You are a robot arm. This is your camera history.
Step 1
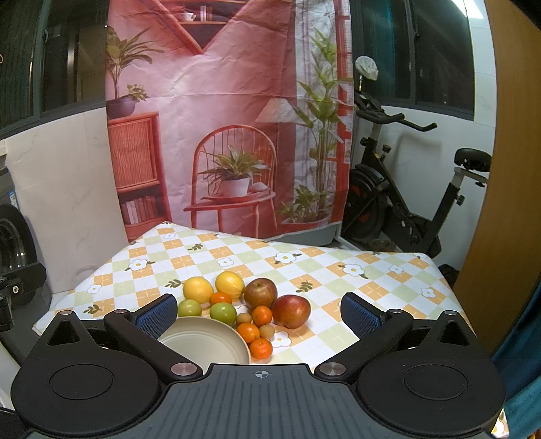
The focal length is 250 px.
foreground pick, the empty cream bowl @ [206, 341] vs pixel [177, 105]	the empty cream bowl @ [206, 341]
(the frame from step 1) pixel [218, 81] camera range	90.2 centimetres
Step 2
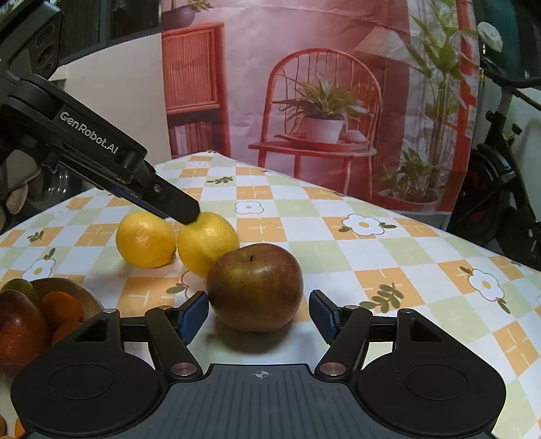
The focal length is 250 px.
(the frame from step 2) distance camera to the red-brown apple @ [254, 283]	14.5 centimetres
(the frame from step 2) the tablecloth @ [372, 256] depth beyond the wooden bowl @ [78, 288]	8.2 centimetres
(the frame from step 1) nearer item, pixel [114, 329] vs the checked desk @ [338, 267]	pixel [114, 329]
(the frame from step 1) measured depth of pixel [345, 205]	159.2 centimetres
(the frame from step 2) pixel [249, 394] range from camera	4.8 centimetres
